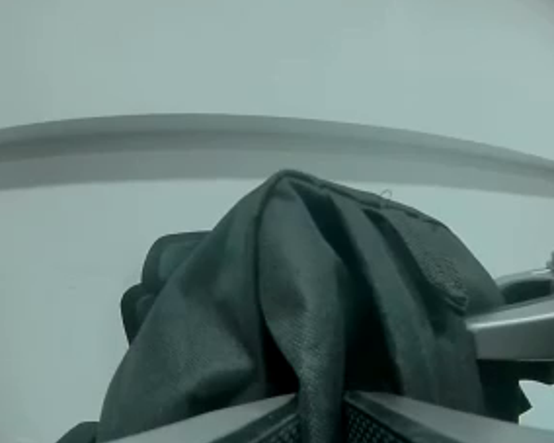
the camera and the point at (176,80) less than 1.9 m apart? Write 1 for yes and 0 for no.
1

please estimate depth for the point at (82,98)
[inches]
29.8 in

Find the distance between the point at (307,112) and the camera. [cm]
84.3 cm

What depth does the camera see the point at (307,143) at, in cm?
103.3 cm

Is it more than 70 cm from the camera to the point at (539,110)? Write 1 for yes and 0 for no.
1

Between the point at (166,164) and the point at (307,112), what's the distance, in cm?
48.0 cm

